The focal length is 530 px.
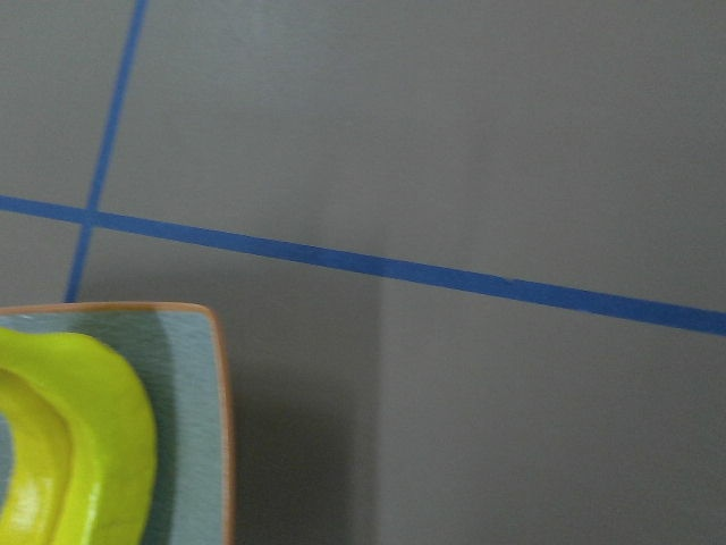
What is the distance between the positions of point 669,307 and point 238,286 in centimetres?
22.4

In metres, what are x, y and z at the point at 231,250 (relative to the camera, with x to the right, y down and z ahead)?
(-0.078, -0.014, 0.312)

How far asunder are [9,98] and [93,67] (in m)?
0.079

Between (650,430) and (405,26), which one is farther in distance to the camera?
(405,26)

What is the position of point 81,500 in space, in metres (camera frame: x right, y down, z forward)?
(-0.121, 0.097, 0.226)

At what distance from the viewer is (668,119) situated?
244 millimetres

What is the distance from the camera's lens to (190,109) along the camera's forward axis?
0.331 metres

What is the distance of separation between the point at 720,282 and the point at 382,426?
0.172 m

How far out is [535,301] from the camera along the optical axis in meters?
0.257

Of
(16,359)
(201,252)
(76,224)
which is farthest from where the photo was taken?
(76,224)

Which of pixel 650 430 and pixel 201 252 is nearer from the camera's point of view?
pixel 650 430

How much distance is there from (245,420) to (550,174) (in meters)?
0.211

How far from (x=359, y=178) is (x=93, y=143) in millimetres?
193

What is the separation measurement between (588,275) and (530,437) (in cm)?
8.2

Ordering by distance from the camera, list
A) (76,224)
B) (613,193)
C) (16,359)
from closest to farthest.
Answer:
(16,359) → (613,193) → (76,224)

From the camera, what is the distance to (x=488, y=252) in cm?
26.6

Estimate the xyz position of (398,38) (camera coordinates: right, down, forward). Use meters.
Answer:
(0.020, -0.131, 0.290)

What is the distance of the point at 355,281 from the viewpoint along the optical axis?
0.941 feet

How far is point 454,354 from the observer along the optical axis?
0.876 feet

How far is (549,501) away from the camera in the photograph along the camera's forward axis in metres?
0.248

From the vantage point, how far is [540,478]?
250mm

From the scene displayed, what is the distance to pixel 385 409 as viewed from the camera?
27.6 centimetres
